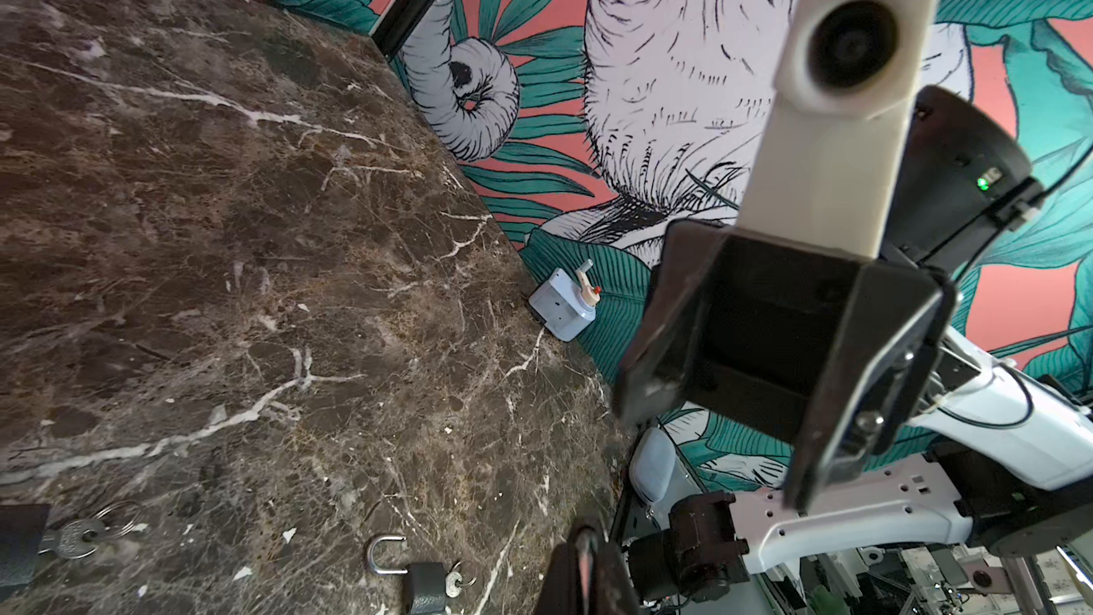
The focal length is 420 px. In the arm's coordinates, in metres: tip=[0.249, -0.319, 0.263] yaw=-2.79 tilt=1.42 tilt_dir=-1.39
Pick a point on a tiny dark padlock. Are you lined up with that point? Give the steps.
Tiny dark padlock: at (423, 589)
Going straight down, the gripper lands: below the picture
Error right in the picture ≈ 0.096 m
Error up in the picture ≈ 0.081 m
Picture right, in the arm's axes = (cos(yaw), sin(yaw)) = (cos(-2.79), sin(-2.79)) = (-0.939, -0.344)
Picture up, in the arm's axes = (-sin(yaw), cos(yaw)) = (0.344, -0.939)
Move = error right × picture right + error up × picture up = 0.096 × (-0.939, -0.344) + 0.081 × (0.344, -0.939) = (-0.062, -0.109) m
New position = tip + move = (0.249, -0.319) + (-0.062, -0.109) = (0.187, -0.428) m
Length of the move = √((-0.062)² + (-0.109)²) = 0.125 m
Lined up (within 0.02 m)? 0.125 ≥ 0.02, so no
